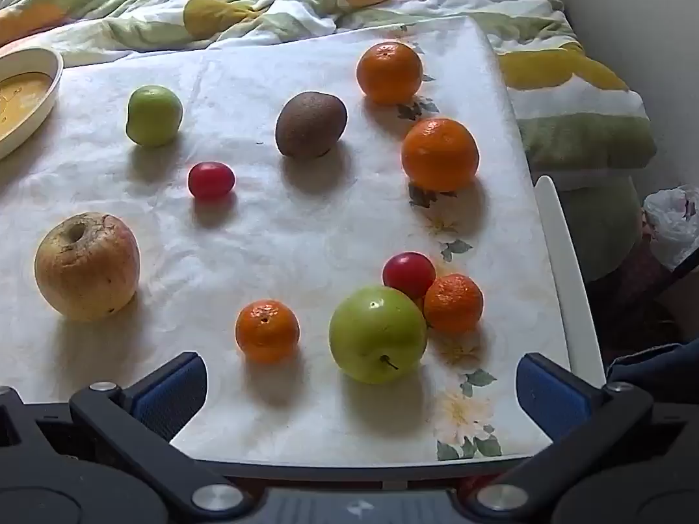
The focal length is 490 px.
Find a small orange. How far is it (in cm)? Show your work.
Pixel: (266, 330)
Edges: (267, 299), (267, 365)
Size in pixels = 365 − 299 = 66 px
True size ≈ 3.8 cm
Distance = focal length × true size ÷ size in pixels = 490 × 3.8 ÷ 66 = 28.2 cm
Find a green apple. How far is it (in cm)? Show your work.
Pixel: (378, 333)
Edges: (377, 285), (377, 384)
Size in pixels = 384 − 285 = 99 px
True size ≈ 5.4 cm
Distance = focal length × true size ÷ size in pixels = 490 × 5.4 ÷ 99 = 26.7 cm
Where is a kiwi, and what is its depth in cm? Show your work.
Pixel: (311, 123)
Edges: (278, 116), (341, 137)
Size in pixels = √((341 − 278)² + (137 − 116)²) = 66 px
True size ≈ 5.1 cm
Distance = focal length × true size ÷ size in pixels = 490 × 5.1 ÷ 66 = 37.9 cm
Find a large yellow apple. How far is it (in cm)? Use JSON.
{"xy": [86, 266], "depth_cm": 24.9}
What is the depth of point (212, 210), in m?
0.34
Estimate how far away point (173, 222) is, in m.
0.34
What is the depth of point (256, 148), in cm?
38.0
